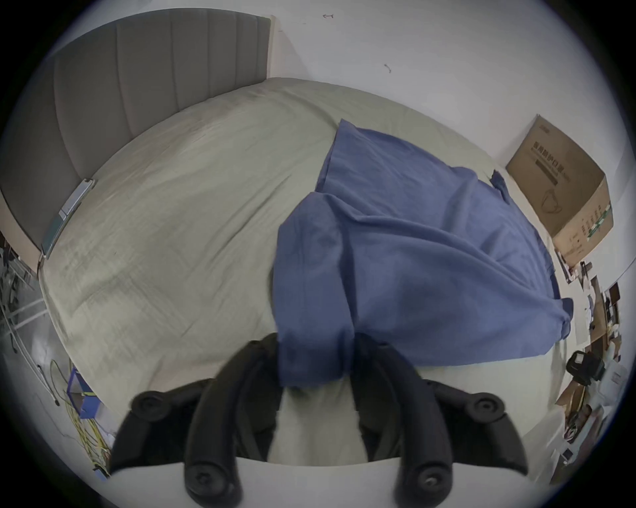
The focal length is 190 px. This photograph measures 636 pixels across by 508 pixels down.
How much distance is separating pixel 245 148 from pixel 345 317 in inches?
9.42

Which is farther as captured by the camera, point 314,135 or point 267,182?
point 314,135

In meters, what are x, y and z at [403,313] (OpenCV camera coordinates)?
(0.074, 0.051, 0.147)

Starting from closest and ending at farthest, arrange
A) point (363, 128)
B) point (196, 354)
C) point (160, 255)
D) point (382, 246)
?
1. point (196, 354)
2. point (160, 255)
3. point (382, 246)
4. point (363, 128)

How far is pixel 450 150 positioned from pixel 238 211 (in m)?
0.569

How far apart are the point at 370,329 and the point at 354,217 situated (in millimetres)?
109

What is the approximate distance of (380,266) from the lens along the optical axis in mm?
166

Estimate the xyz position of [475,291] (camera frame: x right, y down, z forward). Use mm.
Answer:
(172, 41, 156)

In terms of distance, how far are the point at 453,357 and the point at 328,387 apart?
11.9 centimetres

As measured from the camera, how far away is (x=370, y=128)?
1.069 ft

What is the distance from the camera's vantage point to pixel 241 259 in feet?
0.447

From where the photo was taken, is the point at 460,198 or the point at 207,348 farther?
the point at 460,198

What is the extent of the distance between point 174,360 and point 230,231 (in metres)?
0.110

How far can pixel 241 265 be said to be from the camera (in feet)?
0.439

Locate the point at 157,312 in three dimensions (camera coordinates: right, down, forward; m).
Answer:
(-0.118, 0.042, 0.100)

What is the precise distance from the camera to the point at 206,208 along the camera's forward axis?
0.511 ft

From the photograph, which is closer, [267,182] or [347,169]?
[267,182]

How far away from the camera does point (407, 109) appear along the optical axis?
0.610 m

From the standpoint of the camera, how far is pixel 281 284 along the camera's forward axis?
0.138m

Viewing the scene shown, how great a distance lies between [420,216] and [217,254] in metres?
0.231

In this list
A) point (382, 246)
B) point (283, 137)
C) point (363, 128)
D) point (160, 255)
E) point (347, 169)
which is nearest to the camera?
point (160, 255)

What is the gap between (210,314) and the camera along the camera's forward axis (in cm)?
11.0

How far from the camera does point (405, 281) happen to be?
0.529 feet
